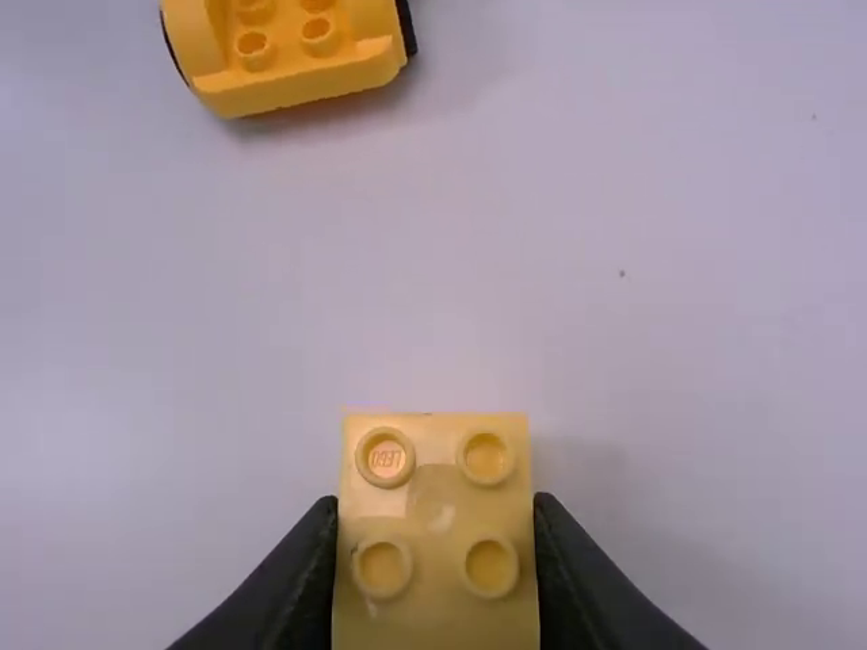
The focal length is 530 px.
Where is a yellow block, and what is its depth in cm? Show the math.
Position in the image: (435, 535)
Edges: (339, 532), (533, 532)
Apparent size = 533 - 339 = 194 px
Actual size ≈ 3.1 cm
Distance = focal length · actual size / apparent size = 530 · 3.1 / 194 = 8.5 cm
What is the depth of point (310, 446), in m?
0.114
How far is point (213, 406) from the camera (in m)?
0.120
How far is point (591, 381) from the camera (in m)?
0.112
